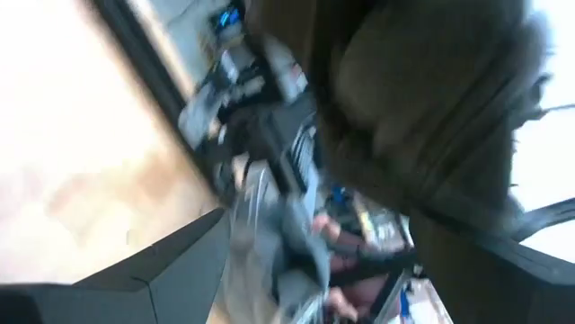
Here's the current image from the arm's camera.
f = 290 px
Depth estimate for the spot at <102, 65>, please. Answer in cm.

Around 34.1 centimeters

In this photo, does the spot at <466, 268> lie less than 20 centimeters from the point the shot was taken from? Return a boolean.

True

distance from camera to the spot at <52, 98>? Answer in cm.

Around 26.2 centimeters

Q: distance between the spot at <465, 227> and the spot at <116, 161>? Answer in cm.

Around 32.8 centimeters

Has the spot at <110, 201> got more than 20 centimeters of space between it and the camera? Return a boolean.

True

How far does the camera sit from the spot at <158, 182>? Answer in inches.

Around 14.4 inches

